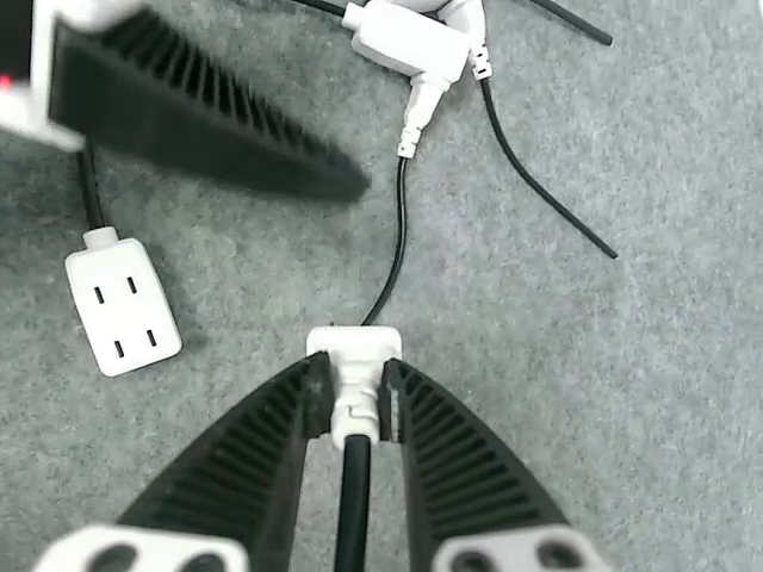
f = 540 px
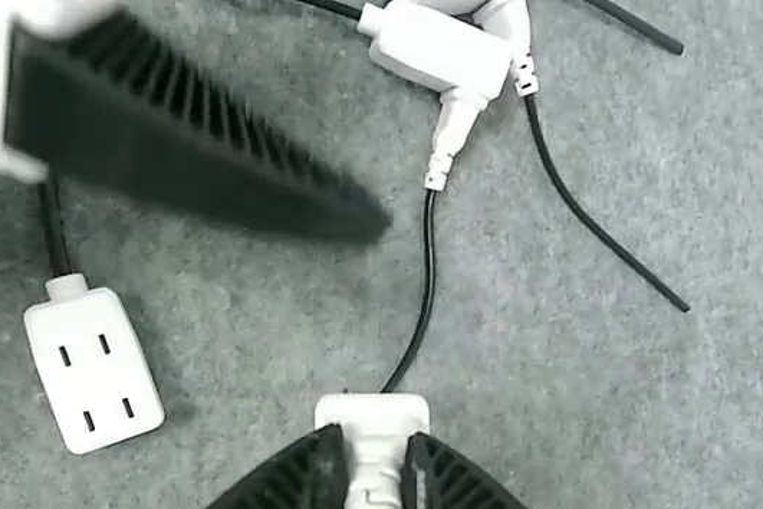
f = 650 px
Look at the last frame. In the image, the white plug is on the left.
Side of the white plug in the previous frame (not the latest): left.
